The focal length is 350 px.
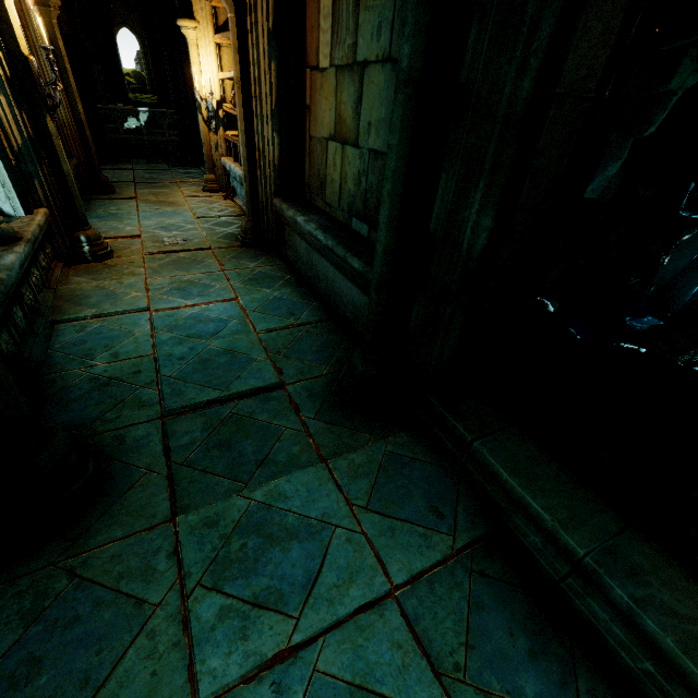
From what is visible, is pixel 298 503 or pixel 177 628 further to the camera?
pixel 298 503

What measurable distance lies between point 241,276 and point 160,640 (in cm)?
417

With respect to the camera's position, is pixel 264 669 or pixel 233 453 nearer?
pixel 264 669

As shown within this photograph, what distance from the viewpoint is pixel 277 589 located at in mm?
1825

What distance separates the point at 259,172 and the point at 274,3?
1.90 metres

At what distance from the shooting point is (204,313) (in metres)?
4.14

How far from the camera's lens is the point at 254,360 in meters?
3.37

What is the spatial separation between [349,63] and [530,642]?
198 inches

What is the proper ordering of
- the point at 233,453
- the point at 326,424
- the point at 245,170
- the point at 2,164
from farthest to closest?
the point at 245,170 > the point at 2,164 > the point at 326,424 > the point at 233,453

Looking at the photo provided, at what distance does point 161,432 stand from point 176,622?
1.30 m

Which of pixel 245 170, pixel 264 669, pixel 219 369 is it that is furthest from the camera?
pixel 245 170

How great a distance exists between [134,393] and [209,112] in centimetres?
760

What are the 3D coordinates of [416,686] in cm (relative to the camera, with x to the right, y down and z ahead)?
(30, 153, 159)

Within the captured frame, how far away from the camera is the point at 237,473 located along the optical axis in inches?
95.8

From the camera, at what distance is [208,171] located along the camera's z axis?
862 centimetres

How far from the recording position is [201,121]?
8031 millimetres

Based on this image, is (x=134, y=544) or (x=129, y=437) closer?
(x=134, y=544)

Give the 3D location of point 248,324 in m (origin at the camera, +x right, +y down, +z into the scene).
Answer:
(-1.16, -0.28, 4.02)

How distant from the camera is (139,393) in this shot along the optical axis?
9.70ft

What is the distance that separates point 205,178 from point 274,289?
5.79 meters

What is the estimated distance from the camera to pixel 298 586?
1845 millimetres

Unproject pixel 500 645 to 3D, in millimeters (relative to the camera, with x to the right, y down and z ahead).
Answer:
(761, 1491, 1758)

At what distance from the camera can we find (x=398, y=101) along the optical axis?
76.5 inches
